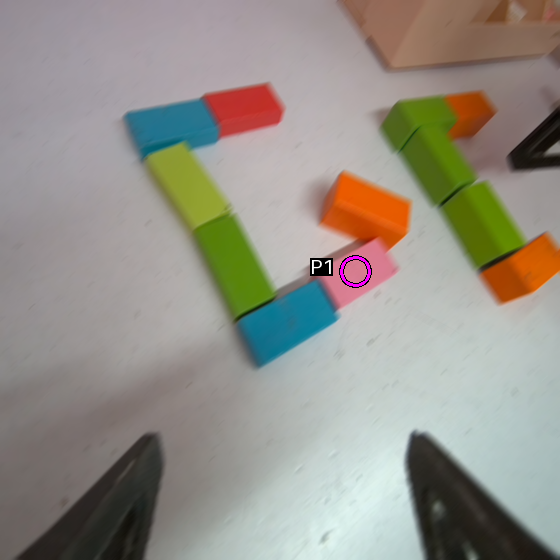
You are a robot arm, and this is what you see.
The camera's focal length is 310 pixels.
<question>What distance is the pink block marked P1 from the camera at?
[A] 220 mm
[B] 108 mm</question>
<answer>A</answer>
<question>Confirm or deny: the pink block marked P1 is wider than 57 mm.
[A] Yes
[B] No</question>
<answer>B</answer>
